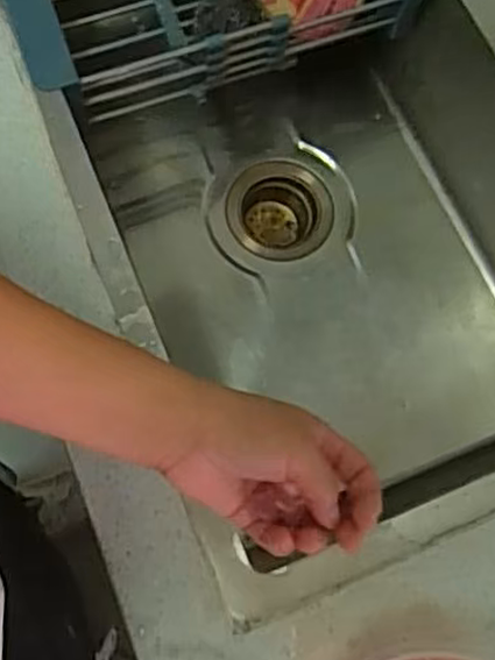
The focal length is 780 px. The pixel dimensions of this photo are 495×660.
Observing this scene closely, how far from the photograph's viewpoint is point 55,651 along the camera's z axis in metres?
0.44

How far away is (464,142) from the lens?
81.2cm

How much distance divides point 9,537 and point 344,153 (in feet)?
2.19

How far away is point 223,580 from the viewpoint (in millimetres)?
539

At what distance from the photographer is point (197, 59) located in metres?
0.68

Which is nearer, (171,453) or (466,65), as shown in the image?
(171,453)

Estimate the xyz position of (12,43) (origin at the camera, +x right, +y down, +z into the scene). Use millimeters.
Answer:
(-196, -239, 616)

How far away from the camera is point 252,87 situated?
85.8cm

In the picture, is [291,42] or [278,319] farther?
[278,319]

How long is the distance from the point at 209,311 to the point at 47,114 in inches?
10.65

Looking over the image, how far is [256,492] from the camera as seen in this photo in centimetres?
43.9

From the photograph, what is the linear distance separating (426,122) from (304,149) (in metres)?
0.13

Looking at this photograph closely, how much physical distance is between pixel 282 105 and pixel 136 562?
1.799 ft

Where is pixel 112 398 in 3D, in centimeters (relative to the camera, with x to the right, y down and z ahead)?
(-6.8, 3.4, 39.3)

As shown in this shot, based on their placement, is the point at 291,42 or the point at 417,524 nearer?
the point at 417,524

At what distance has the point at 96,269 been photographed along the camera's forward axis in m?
0.59

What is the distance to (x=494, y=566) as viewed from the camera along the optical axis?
55.0 centimetres

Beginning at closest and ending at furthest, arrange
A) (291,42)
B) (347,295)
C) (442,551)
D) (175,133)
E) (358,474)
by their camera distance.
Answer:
(358,474), (442,551), (291,42), (347,295), (175,133)

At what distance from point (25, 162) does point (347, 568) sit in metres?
0.38

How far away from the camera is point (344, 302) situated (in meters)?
0.78

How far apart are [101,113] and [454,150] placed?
0.37 metres

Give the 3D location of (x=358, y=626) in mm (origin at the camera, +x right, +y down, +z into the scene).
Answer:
(70, 190, 532)

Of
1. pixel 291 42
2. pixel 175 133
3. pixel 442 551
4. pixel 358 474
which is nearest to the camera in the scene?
pixel 358 474
